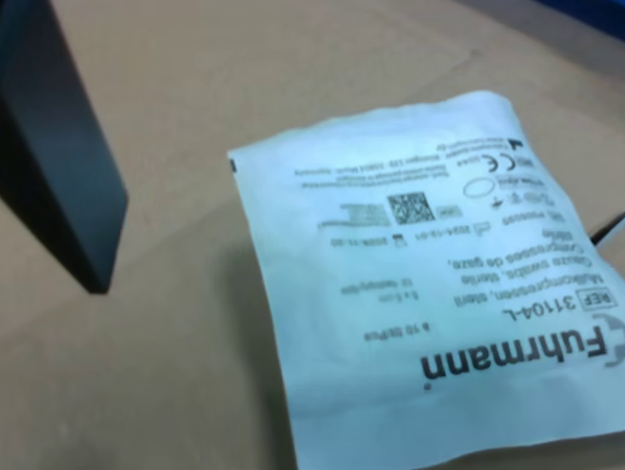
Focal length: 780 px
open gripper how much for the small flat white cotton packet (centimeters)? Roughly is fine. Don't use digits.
seven centimetres

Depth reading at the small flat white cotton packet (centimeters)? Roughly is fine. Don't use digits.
fifteen centimetres

